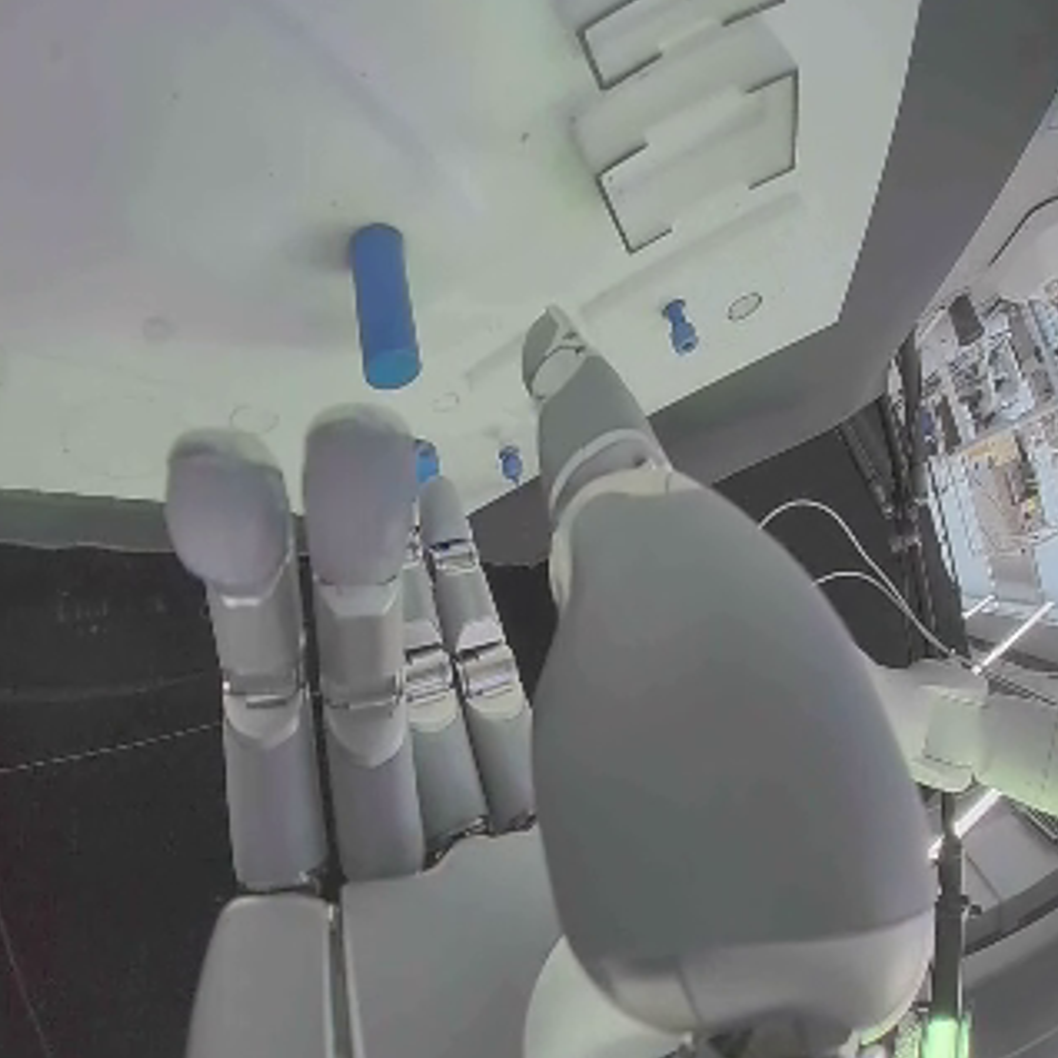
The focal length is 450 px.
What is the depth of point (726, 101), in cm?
10.0
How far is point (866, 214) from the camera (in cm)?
18.4
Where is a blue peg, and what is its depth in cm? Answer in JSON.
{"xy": [387, 307], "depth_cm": 10.8}
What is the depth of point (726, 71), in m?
0.09
